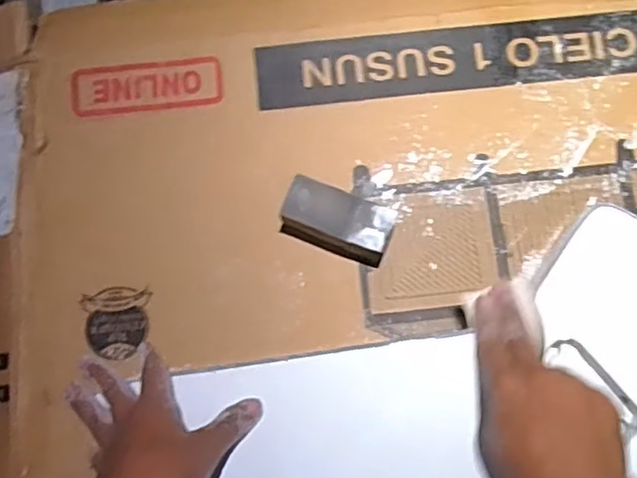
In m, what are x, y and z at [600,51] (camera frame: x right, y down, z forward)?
(0.259, -0.172, 0.559)

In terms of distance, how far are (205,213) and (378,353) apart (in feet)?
0.632

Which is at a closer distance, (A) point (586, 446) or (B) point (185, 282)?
(A) point (586, 446)

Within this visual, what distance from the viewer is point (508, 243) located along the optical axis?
21.04 inches

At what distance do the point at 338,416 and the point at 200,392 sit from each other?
0.353 ft

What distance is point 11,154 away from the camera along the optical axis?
0.561 m

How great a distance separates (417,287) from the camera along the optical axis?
0.527 metres

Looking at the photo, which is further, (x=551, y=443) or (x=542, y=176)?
(x=542, y=176)

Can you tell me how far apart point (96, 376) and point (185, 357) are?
0.070 metres

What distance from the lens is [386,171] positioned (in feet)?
1.798

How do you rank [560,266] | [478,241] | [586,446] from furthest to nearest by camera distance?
1. [478,241]
2. [560,266]
3. [586,446]

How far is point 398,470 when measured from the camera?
46.8 cm

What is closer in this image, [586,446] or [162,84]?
[586,446]

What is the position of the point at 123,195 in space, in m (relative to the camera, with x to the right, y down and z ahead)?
(-0.170, -0.039, 0.550)

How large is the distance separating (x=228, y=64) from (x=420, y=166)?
197 mm

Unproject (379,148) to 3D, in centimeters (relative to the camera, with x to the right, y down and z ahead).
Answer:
(5.5, -8.1, 55.2)

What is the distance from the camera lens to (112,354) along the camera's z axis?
525 millimetres

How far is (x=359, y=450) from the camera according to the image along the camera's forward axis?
476mm

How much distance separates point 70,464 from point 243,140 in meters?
0.302

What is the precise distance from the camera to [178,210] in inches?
21.58

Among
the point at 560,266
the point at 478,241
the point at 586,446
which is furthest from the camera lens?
the point at 478,241

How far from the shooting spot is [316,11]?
57.2 centimetres

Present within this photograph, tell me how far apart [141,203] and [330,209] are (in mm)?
172
